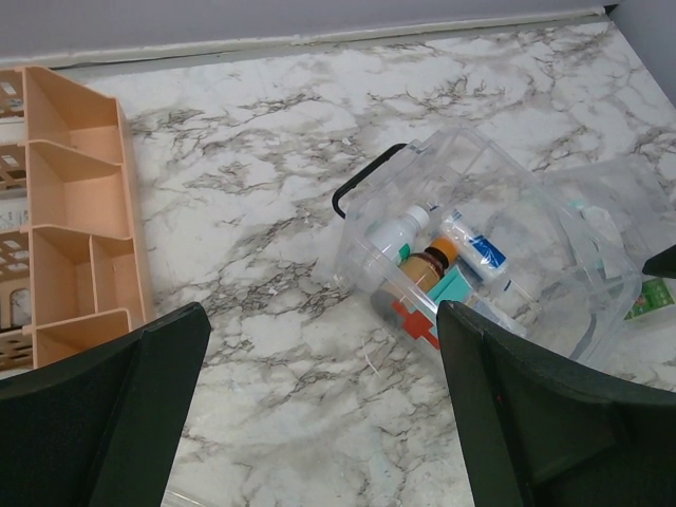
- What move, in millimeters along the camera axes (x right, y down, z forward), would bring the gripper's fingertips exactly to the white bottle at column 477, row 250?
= [148, -27, 278]
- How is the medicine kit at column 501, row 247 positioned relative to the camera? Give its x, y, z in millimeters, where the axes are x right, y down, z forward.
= [182, -13, 472]
